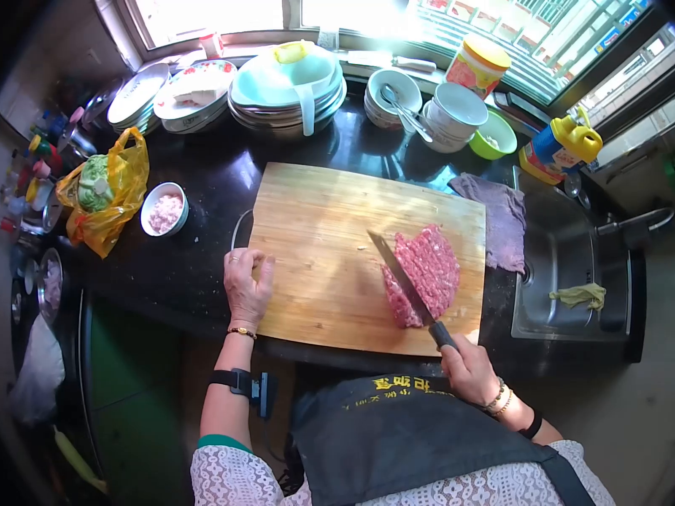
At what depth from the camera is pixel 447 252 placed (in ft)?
1.431

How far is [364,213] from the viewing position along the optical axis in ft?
1.468

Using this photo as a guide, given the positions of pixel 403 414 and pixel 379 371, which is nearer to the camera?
pixel 403 414

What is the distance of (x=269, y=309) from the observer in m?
0.408

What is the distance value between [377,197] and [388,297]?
17.7cm

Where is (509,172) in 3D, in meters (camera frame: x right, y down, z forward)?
(0.422, -0.207, 0.517)

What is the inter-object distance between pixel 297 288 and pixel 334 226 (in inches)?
4.83

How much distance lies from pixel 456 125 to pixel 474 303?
33.4cm

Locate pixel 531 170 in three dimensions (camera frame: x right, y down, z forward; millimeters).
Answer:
(499, -225, 507)

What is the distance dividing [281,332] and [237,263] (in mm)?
132

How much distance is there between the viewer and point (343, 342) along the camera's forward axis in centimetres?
40.1

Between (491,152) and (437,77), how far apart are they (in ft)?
0.703

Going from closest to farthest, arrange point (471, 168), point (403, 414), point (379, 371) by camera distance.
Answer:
1. point (403, 414)
2. point (379, 371)
3. point (471, 168)

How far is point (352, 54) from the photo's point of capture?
439 mm

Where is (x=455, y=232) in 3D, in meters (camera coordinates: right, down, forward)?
(0.222, -0.040, 0.452)

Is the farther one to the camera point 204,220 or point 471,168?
point 471,168

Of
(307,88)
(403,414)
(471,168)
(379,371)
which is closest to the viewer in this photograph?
(403,414)

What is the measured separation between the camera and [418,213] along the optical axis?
0.454 metres

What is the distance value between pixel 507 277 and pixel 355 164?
1.651 feet

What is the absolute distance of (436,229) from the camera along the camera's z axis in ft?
1.457

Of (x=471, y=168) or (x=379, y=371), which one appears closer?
(x=379, y=371)

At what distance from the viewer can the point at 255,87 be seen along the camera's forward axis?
0.384 metres

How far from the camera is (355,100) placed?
0.519 meters
